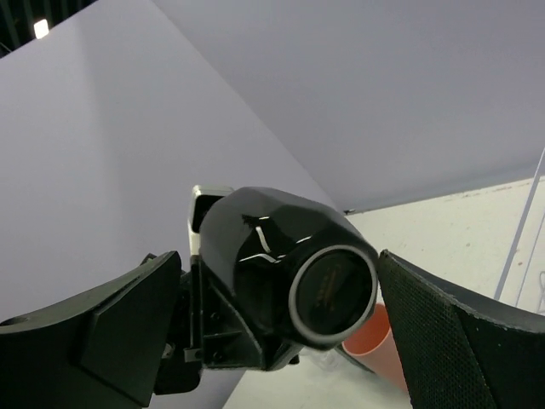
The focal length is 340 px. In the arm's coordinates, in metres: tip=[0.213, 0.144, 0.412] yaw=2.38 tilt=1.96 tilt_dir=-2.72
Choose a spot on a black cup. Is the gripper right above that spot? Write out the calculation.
Black cup: at (289, 277)
Where the gripper would land: (276, 250)
Error right in the image ≈ 0.001 m
Error up in the image ≈ -0.014 m
Image right, in the arm's axes = (cos(yaw), sin(yaw)) = (cos(2.38), sin(2.38)) = (-0.724, 0.690)
Image up, in the arm's axes = (-sin(yaw), cos(yaw)) = (-0.690, -0.724)
Move = error right · image right + error up · image up = 0.001 · (-0.724, 0.690) + (-0.014) · (-0.690, -0.724) = (0.009, 0.011) m
Goal = tip + move = (0.213, 0.144) + (0.009, 0.011) = (0.222, 0.155) m
Length of the move = √(0.009² + 0.011²) = 0.014 m
Lined up (within 0.02 m)? 0.014 < 0.02, so yes
